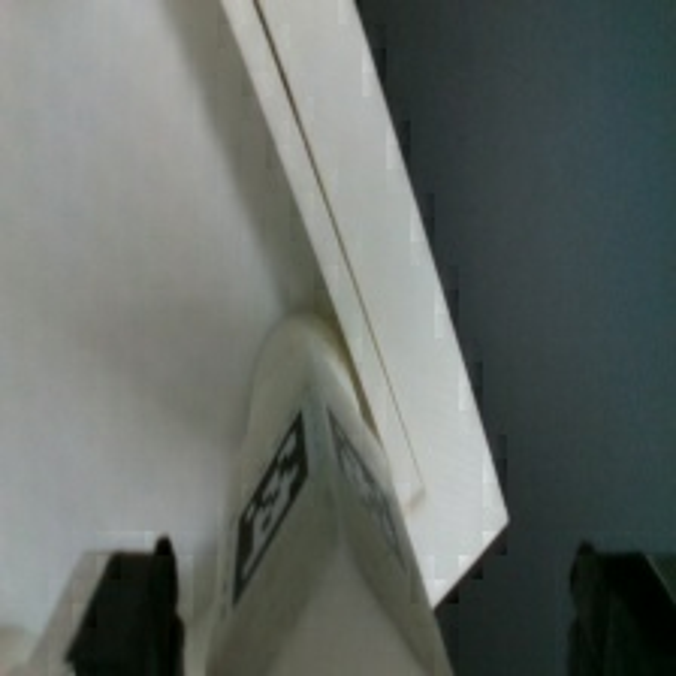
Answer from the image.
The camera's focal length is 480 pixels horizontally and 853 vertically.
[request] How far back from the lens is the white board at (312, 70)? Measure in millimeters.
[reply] 121 millimeters
